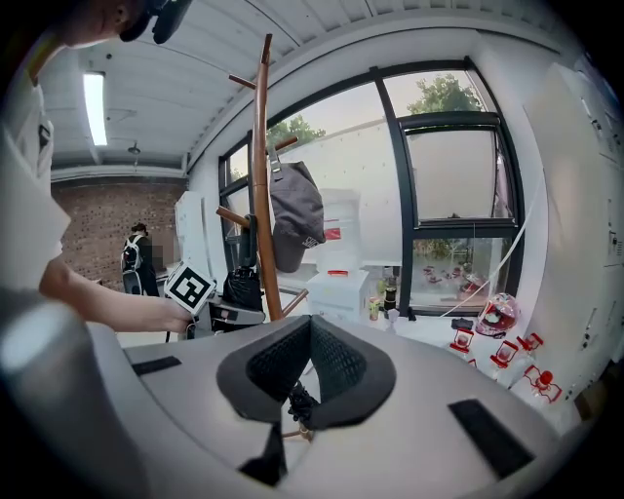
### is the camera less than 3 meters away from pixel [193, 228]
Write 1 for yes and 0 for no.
1

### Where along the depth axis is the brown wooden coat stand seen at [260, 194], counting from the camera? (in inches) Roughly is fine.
I'd say 11 inches.

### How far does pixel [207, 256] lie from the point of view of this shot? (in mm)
Approximately 2080 millimeters.

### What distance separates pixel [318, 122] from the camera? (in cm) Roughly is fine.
I'd say 123 centimeters.

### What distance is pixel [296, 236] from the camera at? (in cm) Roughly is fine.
Depth: 31 centimeters.

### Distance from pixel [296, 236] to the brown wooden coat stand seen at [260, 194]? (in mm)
About 116 millimeters apart.

